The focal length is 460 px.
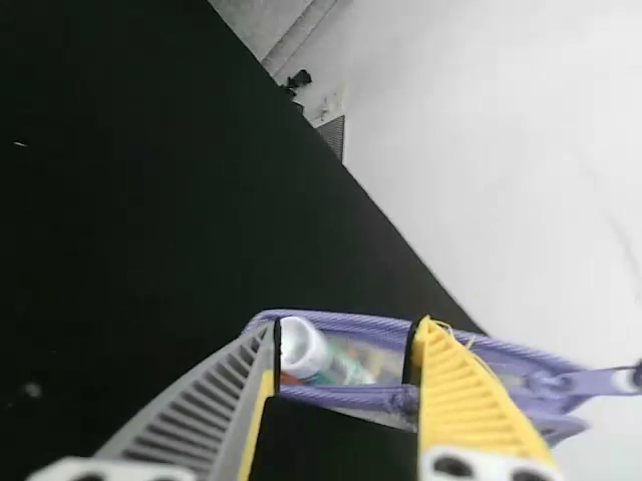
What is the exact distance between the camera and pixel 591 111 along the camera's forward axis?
2.995 ft

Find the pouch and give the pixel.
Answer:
(482, 356)

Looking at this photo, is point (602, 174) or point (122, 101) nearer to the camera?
point (122, 101)

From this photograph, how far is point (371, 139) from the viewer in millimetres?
1299

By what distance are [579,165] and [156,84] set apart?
83.7 cm

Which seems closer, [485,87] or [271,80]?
[271,80]

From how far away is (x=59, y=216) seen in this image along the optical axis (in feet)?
0.687

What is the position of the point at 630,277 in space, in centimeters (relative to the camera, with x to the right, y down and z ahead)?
(49.6, 6.4, 70.8)

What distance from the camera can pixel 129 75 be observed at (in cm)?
27.3

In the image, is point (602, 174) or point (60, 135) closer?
point (60, 135)

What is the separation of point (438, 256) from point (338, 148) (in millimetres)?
555

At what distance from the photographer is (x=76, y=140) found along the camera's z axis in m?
0.229

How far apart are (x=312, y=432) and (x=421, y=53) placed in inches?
51.51

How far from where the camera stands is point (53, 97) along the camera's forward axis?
0.747 ft

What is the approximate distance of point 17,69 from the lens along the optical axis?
0.218 meters

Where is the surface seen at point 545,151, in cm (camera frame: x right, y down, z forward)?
(47.5, -17.0, 92.9)

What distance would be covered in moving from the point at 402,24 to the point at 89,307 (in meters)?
1.563

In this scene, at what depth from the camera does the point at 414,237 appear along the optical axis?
100.9 centimetres
